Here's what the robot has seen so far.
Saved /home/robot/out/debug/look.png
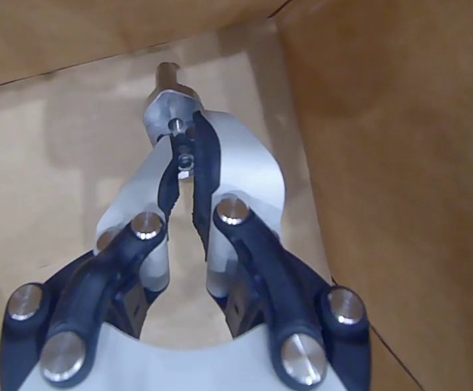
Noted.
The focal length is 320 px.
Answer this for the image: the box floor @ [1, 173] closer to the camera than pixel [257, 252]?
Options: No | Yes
No
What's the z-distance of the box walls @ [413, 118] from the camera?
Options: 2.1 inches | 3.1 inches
3.1 inches
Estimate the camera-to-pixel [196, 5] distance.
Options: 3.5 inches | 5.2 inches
3.5 inches
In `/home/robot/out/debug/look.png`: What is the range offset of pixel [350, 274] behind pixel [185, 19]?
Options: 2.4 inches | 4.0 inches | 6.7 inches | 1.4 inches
2.4 inches
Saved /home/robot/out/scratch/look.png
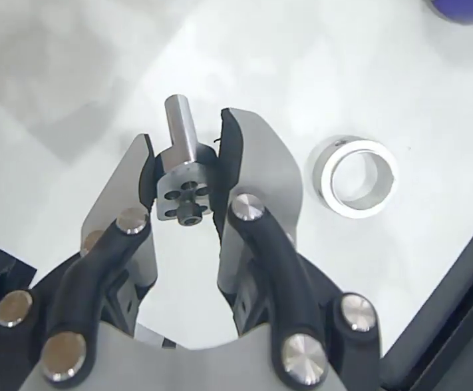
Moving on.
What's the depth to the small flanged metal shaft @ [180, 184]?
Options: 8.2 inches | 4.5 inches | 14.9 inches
4.5 inches
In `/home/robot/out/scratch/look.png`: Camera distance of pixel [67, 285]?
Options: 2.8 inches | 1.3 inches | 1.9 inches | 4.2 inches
2.8 inches
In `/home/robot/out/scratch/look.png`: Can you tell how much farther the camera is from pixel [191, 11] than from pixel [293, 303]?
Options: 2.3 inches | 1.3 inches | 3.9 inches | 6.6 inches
3.9 inches
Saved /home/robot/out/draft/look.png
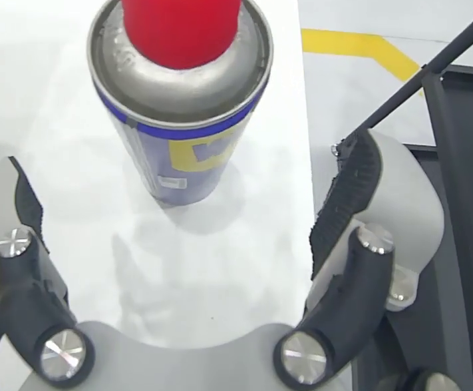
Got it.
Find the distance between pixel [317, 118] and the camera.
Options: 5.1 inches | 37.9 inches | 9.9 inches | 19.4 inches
37.9 inches
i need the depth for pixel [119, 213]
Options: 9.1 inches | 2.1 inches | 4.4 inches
9.1 inches
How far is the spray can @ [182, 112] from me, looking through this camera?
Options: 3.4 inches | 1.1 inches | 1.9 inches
3.4 inches
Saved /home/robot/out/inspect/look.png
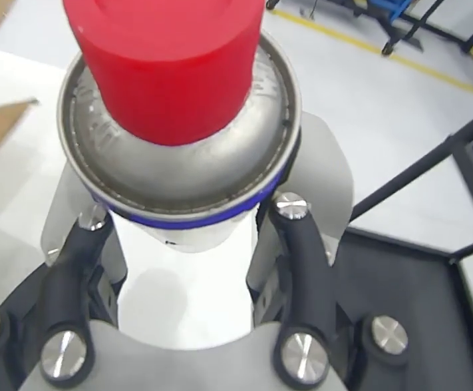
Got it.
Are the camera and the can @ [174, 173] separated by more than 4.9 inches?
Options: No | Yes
No
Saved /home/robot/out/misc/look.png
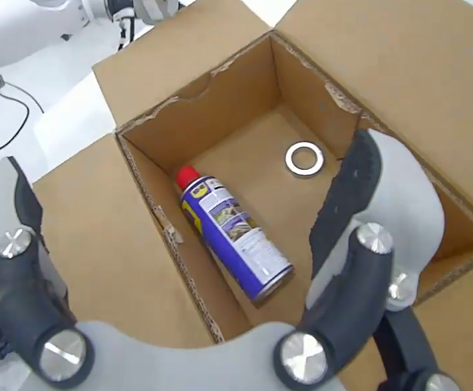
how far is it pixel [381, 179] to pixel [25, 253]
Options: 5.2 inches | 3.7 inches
3.7 inches
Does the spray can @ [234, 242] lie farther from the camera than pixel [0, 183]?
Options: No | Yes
Yes
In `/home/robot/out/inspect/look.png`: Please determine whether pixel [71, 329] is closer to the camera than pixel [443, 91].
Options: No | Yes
Yes
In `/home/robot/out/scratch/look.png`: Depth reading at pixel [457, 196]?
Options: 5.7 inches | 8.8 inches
8.8 inches
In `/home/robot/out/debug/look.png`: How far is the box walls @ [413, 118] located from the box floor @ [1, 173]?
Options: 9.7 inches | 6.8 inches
6.8 inches
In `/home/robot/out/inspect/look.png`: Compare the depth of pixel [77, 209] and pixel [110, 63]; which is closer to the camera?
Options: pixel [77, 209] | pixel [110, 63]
pixel [110, 63]
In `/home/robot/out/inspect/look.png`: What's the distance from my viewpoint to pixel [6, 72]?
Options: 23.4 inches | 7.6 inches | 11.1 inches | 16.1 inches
16.1 inches
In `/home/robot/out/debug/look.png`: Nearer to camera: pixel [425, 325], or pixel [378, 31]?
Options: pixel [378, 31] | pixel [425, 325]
pixel [378, 31]
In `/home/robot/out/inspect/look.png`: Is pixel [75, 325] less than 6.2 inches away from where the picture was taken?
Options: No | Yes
Yes
